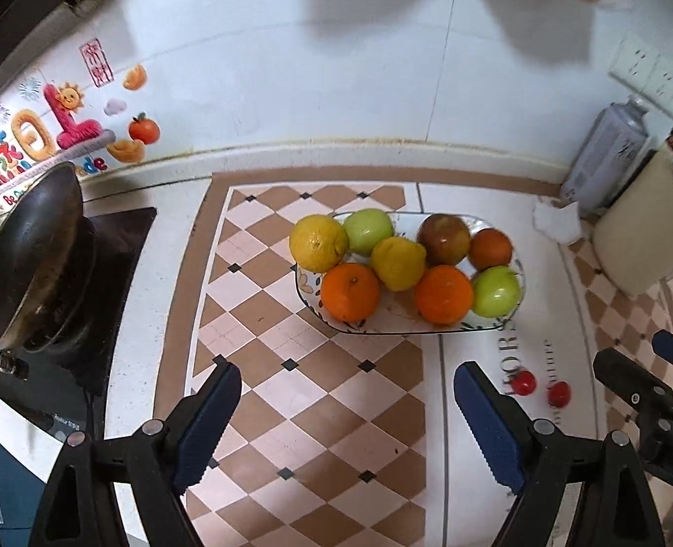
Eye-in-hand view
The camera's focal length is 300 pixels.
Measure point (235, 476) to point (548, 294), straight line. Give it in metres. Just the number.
0.449
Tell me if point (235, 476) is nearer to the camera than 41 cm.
Yes.
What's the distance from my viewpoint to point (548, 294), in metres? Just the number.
0.339
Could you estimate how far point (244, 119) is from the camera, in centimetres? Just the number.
38.6
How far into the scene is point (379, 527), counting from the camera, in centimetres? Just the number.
22.4
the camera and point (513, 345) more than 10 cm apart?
Yes.
